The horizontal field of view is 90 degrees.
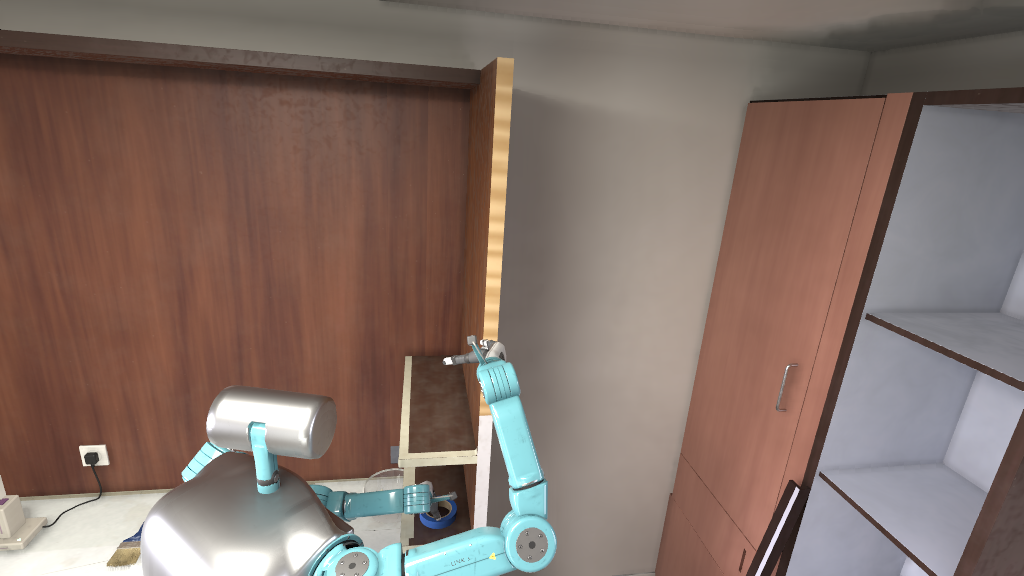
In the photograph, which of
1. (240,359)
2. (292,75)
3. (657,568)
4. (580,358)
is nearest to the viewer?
(292,75)

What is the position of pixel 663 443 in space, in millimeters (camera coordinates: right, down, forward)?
(679, 697, 2302)

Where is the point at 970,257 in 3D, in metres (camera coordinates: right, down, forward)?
(1.219, -0.081, 1.365)

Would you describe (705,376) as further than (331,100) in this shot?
Yes

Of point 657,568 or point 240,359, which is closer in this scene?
point 240,359

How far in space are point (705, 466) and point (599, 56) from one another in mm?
1634

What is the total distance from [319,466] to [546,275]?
3.836ft

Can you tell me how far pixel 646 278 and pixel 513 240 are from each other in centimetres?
56.1

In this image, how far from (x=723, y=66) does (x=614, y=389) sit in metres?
1.301

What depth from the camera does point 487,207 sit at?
1.227 meters

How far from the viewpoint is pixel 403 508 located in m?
1.301

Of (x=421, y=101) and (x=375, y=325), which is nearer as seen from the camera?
(x=421, y=101)

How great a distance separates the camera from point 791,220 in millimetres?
1627

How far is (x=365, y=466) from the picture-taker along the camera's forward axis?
2.062m

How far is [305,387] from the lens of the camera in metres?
1.914

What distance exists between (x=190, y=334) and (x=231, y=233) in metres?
0.398

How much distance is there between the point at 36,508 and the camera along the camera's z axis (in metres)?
1.824

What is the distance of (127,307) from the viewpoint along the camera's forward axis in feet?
5.641

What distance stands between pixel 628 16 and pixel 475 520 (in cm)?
156.4

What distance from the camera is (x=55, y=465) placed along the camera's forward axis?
6.067 feet

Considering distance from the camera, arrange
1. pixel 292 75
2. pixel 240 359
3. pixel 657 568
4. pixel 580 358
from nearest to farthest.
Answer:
1. pixel 292 75
2. pixel 240 359
3. pixel 580 358
4. pixel 657 568

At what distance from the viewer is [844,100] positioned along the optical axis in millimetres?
1427

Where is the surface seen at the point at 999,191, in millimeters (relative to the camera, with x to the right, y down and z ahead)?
(1248, -247, 1314)
